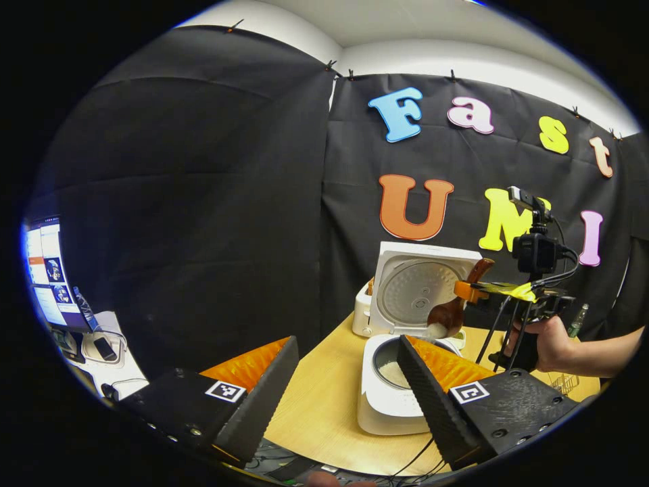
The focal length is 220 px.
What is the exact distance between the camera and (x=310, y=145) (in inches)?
31.90

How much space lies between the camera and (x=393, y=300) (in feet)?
1.401

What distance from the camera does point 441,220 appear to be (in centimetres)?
76.3

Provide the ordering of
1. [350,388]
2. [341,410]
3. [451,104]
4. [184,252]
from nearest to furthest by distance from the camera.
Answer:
[341,410]
[350,388]
[184,252]
[451,104]

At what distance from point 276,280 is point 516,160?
114.2 cm

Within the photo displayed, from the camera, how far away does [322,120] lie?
82.2cm

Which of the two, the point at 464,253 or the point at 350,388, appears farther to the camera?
the point at 350,388

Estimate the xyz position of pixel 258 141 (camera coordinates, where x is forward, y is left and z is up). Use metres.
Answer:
(0.652, 0.243, 0.400)

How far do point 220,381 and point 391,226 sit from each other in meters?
0.856

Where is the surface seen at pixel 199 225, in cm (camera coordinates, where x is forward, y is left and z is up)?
(58.2, 38.5, 6.3)

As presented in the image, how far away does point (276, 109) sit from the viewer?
25.90 inches

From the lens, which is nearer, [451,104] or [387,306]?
[387,306]

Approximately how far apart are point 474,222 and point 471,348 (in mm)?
543

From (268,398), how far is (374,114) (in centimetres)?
108.1

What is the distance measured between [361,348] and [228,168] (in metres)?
0.747

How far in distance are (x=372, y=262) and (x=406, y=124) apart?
0.707 metres

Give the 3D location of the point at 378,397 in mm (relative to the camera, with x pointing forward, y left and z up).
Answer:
(225, -66, -248)

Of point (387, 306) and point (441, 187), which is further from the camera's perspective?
point (441, 187)

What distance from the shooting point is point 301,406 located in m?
0.326

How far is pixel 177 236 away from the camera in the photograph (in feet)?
1.754

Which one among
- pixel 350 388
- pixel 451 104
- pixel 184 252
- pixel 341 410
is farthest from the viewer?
pixel 451 104

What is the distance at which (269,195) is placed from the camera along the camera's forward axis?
735 mm

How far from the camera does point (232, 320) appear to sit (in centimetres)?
69.4
